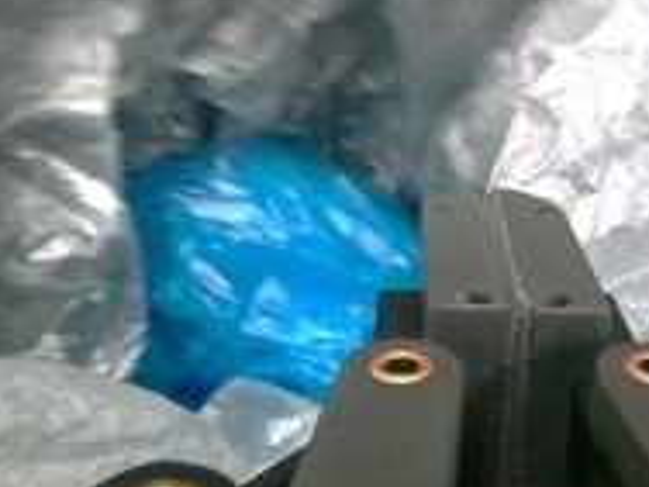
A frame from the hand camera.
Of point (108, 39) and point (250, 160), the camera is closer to point (108, 39).
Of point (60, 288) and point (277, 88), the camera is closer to point (60, 288).
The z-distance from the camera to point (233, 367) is 28.6 centimeters.
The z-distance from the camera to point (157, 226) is 29.7 centimeters.
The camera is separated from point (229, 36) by 29.4 centimeters.
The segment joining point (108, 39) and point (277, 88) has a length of 6.7 centimeters.
